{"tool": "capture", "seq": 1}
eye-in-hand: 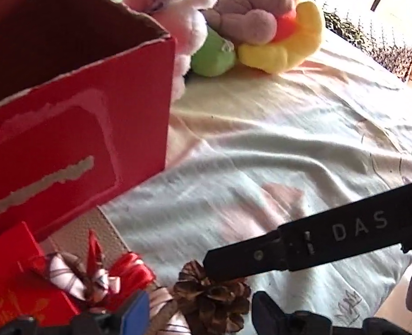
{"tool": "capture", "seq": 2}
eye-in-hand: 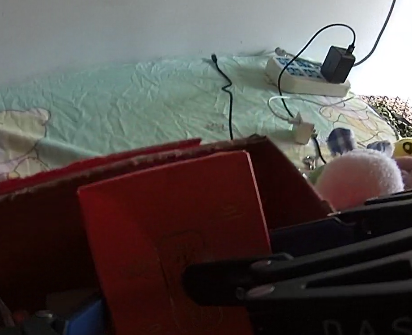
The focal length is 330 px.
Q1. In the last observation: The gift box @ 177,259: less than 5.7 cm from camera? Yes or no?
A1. no

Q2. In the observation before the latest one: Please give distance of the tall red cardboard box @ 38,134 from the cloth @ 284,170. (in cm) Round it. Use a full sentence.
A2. As the crow flies, the tall red cardboard box @ 38,134 to the cloth @ 284,170 is 22 cm.

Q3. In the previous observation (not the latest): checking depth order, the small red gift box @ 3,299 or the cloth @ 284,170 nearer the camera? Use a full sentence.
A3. Checking the small red gift box @ 3,299 against the cloth @ 284,170, the one with less depth is the small red gift box.

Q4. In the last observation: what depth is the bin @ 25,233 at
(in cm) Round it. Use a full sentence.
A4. In camera coordinates, the bin @ 25,233 has a depth of 18 cm.

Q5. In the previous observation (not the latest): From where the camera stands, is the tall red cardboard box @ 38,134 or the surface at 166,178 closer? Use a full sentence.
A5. Looking at the tall red cardboard box @ 38,134 and the surface at 166,178, the camera sits closer to the tall red cardboard box @ 38,134.

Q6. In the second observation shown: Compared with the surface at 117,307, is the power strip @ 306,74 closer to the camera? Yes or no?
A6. no

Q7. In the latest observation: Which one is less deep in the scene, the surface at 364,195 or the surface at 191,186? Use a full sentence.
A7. Between the surface at 364,195 and the surface at 191,186, the one closer to the camera is the surface at 191,186.

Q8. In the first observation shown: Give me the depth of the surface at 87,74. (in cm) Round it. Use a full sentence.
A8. The depth of the surface at 87,74 is 17 cm.

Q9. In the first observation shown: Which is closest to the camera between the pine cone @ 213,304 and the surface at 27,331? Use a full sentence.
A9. Looking at the pine cone @ 213,304 and the surface at 27,331, what sits nearer the lens is the surface at 27,331.

